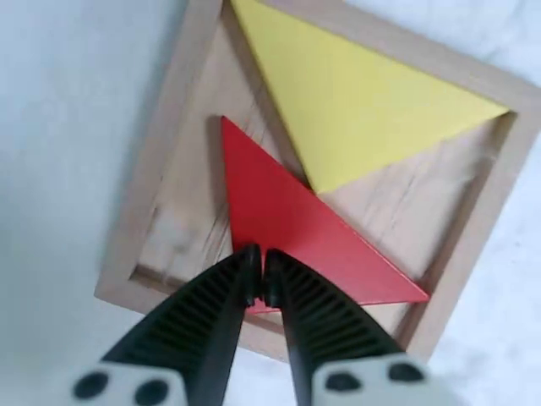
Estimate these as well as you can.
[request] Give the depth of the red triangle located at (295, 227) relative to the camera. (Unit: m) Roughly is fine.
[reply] 0.15 meters or so.
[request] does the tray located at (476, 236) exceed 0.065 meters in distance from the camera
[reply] Yes
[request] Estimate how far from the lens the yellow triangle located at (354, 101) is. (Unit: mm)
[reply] Around 142 millimeters.
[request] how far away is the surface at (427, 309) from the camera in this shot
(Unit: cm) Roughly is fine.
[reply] Roughly 16 centimeters.
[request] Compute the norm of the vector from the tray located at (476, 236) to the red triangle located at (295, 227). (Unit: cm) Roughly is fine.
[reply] Approximately 7 centimeters.
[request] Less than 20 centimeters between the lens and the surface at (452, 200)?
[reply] Yes
